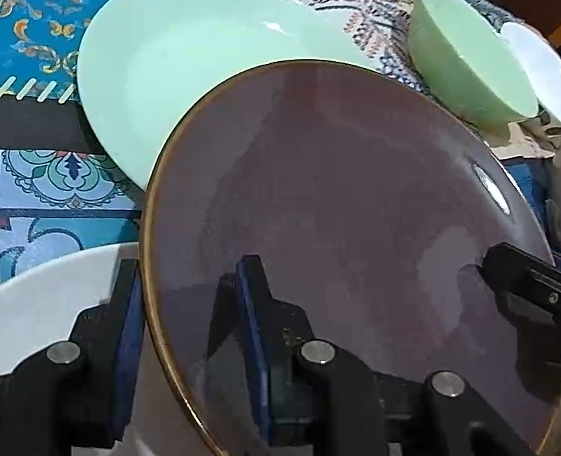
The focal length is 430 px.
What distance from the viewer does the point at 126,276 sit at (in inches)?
4.19

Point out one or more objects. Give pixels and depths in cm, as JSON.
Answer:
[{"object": "patchwork tablecloth", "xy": [26, 3], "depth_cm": 17.7}]

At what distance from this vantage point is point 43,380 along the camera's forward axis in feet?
0.217

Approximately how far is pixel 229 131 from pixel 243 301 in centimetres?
7.0

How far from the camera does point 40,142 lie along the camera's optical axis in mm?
157

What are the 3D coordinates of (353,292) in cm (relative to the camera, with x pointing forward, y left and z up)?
(15.5, -2.7, -2.4)

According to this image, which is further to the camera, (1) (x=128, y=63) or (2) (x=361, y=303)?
(1) (x=128, y=63)

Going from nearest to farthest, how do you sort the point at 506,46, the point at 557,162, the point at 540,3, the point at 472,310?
the point at 472,310 → the point at 557,162 → the point at 506,46 → the point at 540,3

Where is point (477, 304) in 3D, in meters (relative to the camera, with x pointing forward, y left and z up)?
(0.176, -0.088, -0.036)

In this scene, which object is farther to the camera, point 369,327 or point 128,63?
point 128,63

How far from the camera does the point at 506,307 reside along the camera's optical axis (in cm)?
18.1

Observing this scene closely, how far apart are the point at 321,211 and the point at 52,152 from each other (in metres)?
0.112

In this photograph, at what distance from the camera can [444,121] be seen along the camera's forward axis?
8.10 inches

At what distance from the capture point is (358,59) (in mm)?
262

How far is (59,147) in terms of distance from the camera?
0.529 feet

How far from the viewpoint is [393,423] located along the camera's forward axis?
0.242 ft

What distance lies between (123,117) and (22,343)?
0.351 feet

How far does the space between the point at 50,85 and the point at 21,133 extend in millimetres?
31
